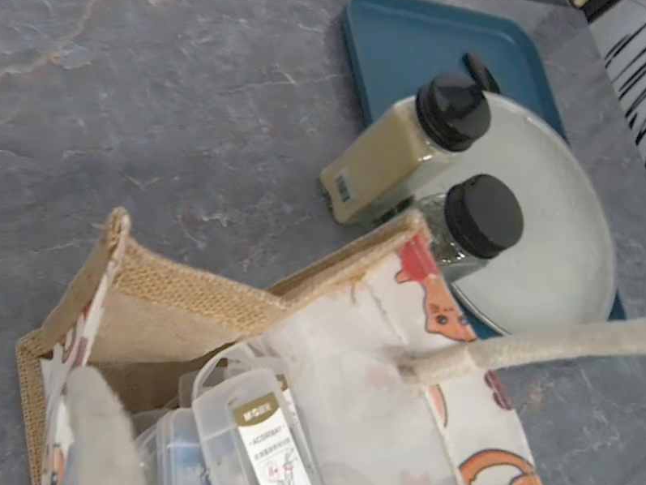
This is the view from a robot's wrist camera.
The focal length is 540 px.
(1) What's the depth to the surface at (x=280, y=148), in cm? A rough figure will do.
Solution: The camera is 42 cm from the surface at (x=280, y=148).
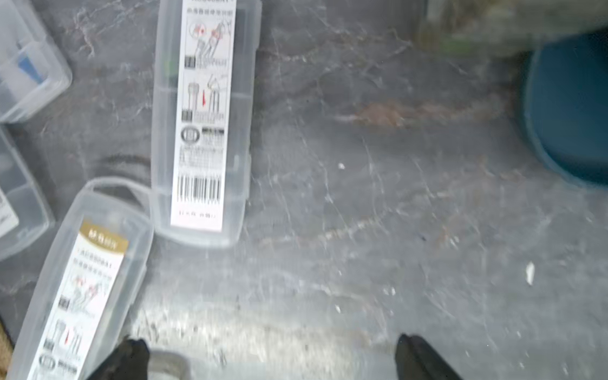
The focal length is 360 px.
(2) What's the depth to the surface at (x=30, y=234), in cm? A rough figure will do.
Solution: The camera is 17 cm from the surface at (x=30, y=234).
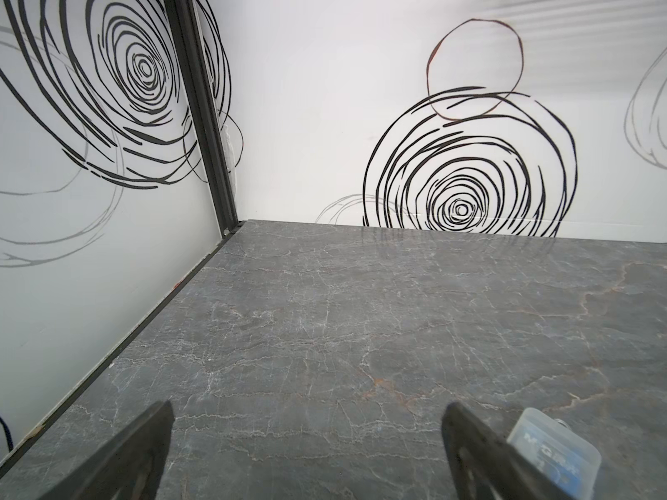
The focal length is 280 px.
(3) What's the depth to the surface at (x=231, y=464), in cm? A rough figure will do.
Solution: The camera is 19 cm from the surface at (x=231, y=464).
